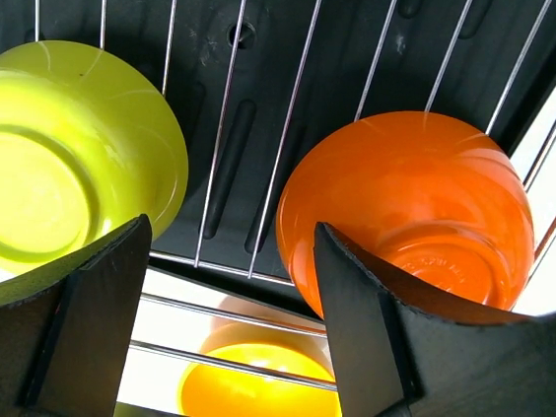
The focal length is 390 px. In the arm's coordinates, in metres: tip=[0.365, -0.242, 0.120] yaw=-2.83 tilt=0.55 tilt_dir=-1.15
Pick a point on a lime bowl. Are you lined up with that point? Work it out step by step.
Lime bowl: pixel (41, 151)
Going straight down, the gripper lands at: (247, 168)
Offset right in the image ~ -0.068 m
Offset up in the image ~ 0.030 m
Image right, in the arm's axes = (cos(yaw), sin(yaw)) = (cos(-2.83), sin(-2.83)) = (-0.952, -0.307)
Image up, in the arm's axes = (-sin(yaw), cos(yaw)) = (0.307, -0.952)
Move = offset right * image right + offset up * image up = -0.068 * (-0.952, -0.307) + 0.030 * (0.307, -0.952) = (0.074, -0.008) m
Target = tip + move = (0.365, -0.242) + (0.074, -0.008) = (0.439, -0.250) m
Distance to move = sqrt(0.074**2 + (-0.008)**2) = 0.074 m
Lined up (within 0.02 m)? 0.074 >= 0.02, so no
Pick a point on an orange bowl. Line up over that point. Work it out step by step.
Orange bowl: pixel (406, 200)
Going straight down, the gripper lands at: (247, 168)
Offset right in the image ~ 0.064 m
Offset up in the image ~ 0.014 m, ignoring height (the point only appears below the landing spot because of the viewpoint)
Image right, in the arm's axes = (cos(yaw), sin(yaw)) = (cos(-2.83), sin(-2.83)) = (-0.952, -0.307)
Image up, in the arm's axes = (-sin(yaw), cos(yaw)) = (0.307, -0.952)
Move = offset right * image right + offset up * image up = 0.064 * (-0.952, -0.307) + 0.014 * (0.307, -0.952) = (-0.057, -0.033) m
Target = tip + move = (0.365, -0.242) + (-0.057, -0.033) = (0.308, -0.275) m
Distance to move = sqrt((-0.057)**2 + (-0.033)**2) = 0.066 m
Lined up already (within 0.02 m)? 0.066 >= 0.02, so no
